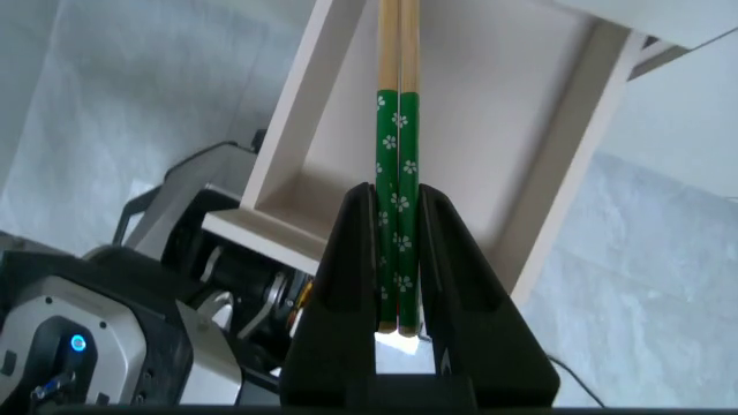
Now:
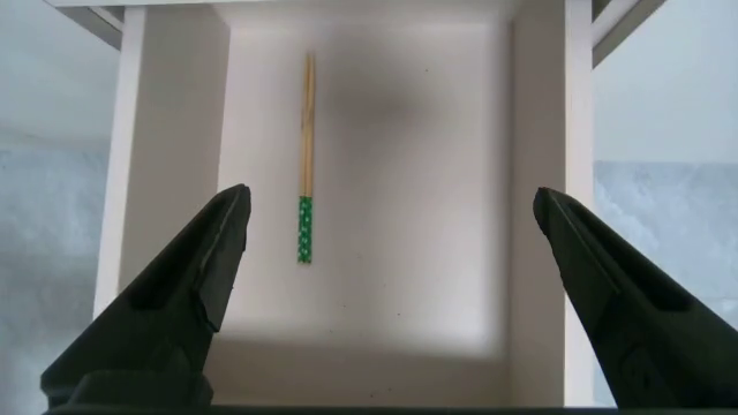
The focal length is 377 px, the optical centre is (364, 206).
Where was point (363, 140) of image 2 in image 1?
[452, 72]
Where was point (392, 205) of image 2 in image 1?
[454, 126]
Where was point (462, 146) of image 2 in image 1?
[519, 102]
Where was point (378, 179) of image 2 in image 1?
[452, 104]
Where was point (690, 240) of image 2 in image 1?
[649, 239]
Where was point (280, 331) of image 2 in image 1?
[348, 183]
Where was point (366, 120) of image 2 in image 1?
[459, 58]
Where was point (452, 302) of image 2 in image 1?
[469, 204]
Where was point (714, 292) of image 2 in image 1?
[646, 281]
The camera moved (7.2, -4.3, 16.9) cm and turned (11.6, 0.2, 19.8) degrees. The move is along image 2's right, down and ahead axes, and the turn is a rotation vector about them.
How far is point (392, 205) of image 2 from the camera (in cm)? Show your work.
Match in image 1: (454, 126)
Lens distortion: small
Corrected for the turn = (454, 126) rotated by (-11.6, -0.2, -19.8) degrees = (431, 177)
Shift in x = 431 - 392 = 39 px
Pixels from centre = 431 - 364 = 67 px
Depth = (focal length · move right - pixels from centre · move ahead) / shift = (377 · 7.2 - 67 · 16.9) / 39 = (2714.4 - 1132.3) / 39 = 1582.1 / 39 = 40.6 cm
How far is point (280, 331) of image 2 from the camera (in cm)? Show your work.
Match in image 1: (348, 183)
Lens distortion: small
Corrected for the turn = (348, 183) rotated by (-11.6, -0.2, -19.8) degrees = (353, 265)
Shift in x = 353 - 280 = 73 px
Pixels from centre = 353 - 364 = -11 px
Depth = (focal length · move right - pixels from centre · move ahead) / shift = (377 · 7.2 - (-11) · 16.9) / 73 = (2714.4 - (-185.9)) / 73 = 2900.3 / 73 = 39.7 cm
